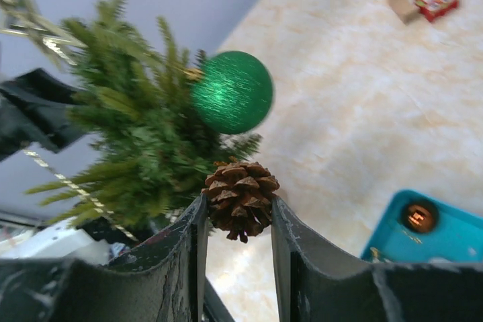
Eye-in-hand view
Holding which one near the lens would still let the robot see more of the scene, the green glitter ball or the pine cone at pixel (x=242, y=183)? Answer: The pine cone
In image pixel coordinates, with x growing rightward, does the tree have a larger x value than the pine cone? Answer: No
In a left-to-right mirrored copy of this picture, which half holds the tree: right or left? Answer: Right
After a quarter turn clockwise of the image, which of the green glitter ball or the pine cone lies closer to the left edge? Answer: The pine cone
If the gold star tows the green glitter ball behind it, which way is the pair heading in the image, left or right? Answer: Left
If the pine cone and the gold star swapped places, which one would move leftward in the picture, the pine cone or the gold star? Answer: The pine cone
